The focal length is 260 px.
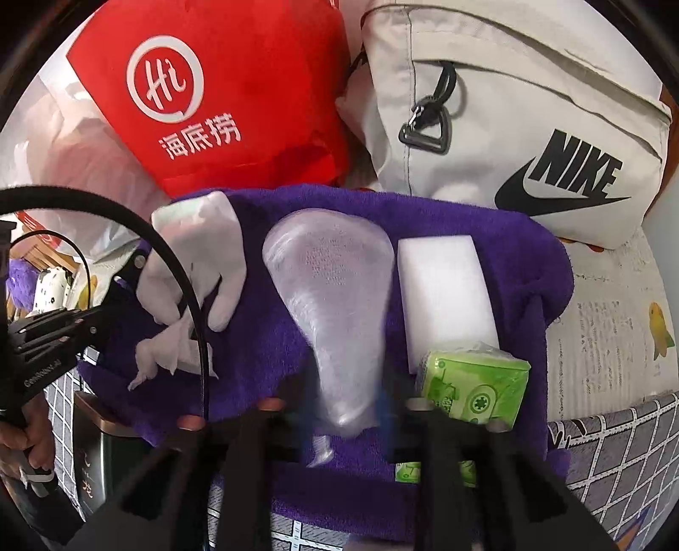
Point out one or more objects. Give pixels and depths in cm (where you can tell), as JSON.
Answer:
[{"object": "clear gel insole", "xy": [335, 292]}, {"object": "white glove", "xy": [200, 254], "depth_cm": 17.8}, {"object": "purple towel", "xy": [522, 241], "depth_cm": 14.5}, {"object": "beige Nike bag", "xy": [531, 114], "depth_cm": 10.4}, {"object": "crumpled white tissue", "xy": [166, 360], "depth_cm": 15.3}, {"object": "green tissue pack", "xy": [475, 390], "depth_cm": 9.8}]

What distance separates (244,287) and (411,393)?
150 mm

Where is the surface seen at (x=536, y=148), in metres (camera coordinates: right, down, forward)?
(0.123, -0.090, 0.116)

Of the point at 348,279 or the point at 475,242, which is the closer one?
the point at 348,279

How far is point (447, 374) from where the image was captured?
0.102m

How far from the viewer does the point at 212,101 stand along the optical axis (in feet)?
0.446

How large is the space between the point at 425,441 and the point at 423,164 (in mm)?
160

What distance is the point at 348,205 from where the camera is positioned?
0.598 feet

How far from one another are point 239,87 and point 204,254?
0.128 metres

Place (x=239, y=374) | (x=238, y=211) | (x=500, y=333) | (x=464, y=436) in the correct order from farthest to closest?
(x=238, y=211) → (x=239, y=374) → (x=500, y=333) → (x=464, y=436)

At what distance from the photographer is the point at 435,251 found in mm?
151

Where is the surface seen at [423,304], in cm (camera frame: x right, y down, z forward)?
(4.3, 0.9, 13.8)

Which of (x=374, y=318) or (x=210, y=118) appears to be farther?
(x=210, y=118)

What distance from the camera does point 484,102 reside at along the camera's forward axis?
0.113 meters

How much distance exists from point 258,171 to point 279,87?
0.273 feet

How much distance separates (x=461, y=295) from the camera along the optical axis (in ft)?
0.447

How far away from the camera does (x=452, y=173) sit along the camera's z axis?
0.502ft

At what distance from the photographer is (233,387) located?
6.24 inches
